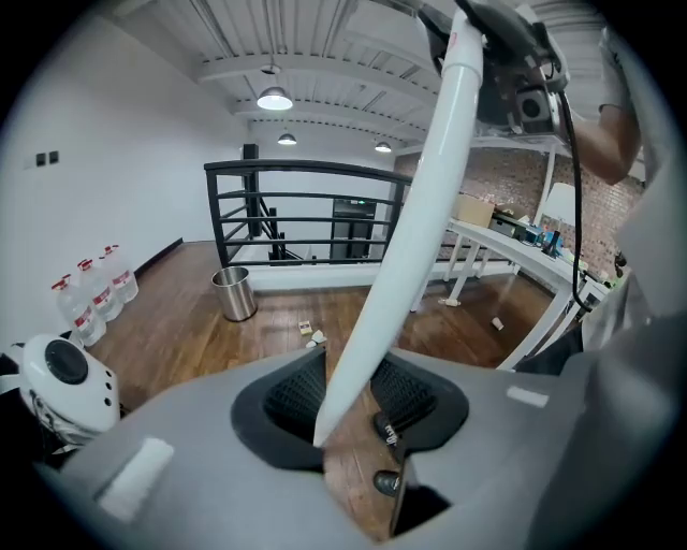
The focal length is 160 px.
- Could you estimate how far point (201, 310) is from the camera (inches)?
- 37.5 inches
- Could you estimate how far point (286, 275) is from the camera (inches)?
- 52.4 inches
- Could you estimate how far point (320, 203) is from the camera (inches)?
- 234.7 inches
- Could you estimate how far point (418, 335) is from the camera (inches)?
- 40.1 inches
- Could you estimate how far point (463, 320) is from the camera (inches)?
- 45.7 inches
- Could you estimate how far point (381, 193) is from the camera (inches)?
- 251.8 inches
